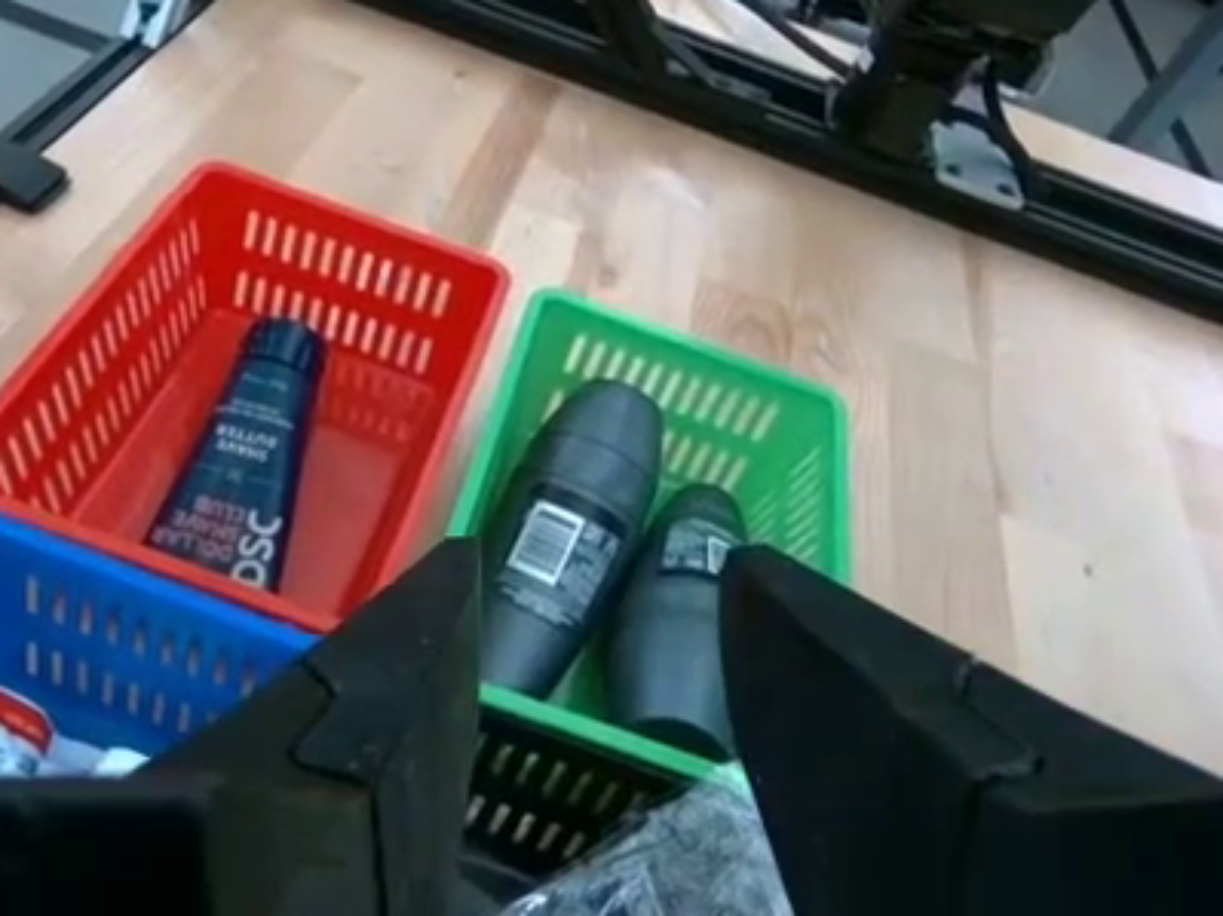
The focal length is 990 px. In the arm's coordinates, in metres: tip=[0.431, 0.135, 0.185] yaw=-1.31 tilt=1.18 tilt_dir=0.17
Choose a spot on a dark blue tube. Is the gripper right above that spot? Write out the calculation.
Dark blue tube: pixel (243, 464)
Spot straight below the gripper: below the image
Error right in the image ≈ -0.058 m
Error up in the image ≈ 0.139 m
Image right, in the arm's axes = (cos(yaw), sin(yaw)) = (cos(-1.31), sin(-1.31)) = (0.258, -0.966)
Image up, in the arm's axes = (-sin(yaw), cos(yaw)) = (0.966, 0.258)
Move = error right × image right + error up × image up = -0.058 × (0.258, -0.966) + 0.139 × (0.966, 0.258) = (0.119, 0.092) m
Goal = tip + move = (0.431, 0.135) + (0.119, 0.092) = (0.550, 0.227) m
Distance to move = √(0.119² + 0.092²) = 0.150 m
Lined up (within 0.02 m)? 0.150 ≥ 0.02, so no
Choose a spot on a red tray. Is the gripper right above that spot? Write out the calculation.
Red tray: pixel (145, 396)
Spot straight below the gripper: below the image
Error right in the image ≈ -0.097 m
Error up in the image ≈ 0.173 m
Image right, in the arm's axes = (cos(yaw), sin(yaw)) = (cos(-1.31), sin(-1.31)) = (0.258, -0.966)
Image up, in the arm's axes = (-sin(yaw), cos(yaw)) = (0.966, 0.258)
Move = error right × image right + error up × image up = -0.097 × (0.258, -0.966) + 0.173 × (0.966, 0.258) = (0.142, 0.138) m
Goal = tip + move = (0.431, 0.135) + (0.142, 0.138) = (0.573, 0.273) m
Distance to move = √(0.142² + 0.138²) = 0.198 m
Lined up (within 0.02 m)? 0.198 ≥ 0.02, so no
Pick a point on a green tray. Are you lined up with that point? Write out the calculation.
Green tray: pixel (663, 513)
Spot straight below the gripper: below the image
Error right in the image ≈ 0.078 m
Error up in the image ≈ 0.149 m
Image right, in the arm's axes = (cos(yaw), sin(yaw)) = (cos(-1.31), sin(-1.31)) = (0.258, -0.966)
Image up, in the arm's axes = (-sin(yaw), cos(yaw)) = (0.966, 0.258)
Move = error right × image right + error up × image up = 0.078 × (0.258, -0.966) + 0.149 × (0.966, 0.258) = (0.164, -0.037) m
Goal = tip + move = (0.431, 0.135) + (0.164, -0.037) = (0.595, 0.098) m
Distance to move = √(0.164² + (-0.037)²) = 0.168 m
Lined up (within 0.02 m)? 0.168 ≥ 0.02, so no
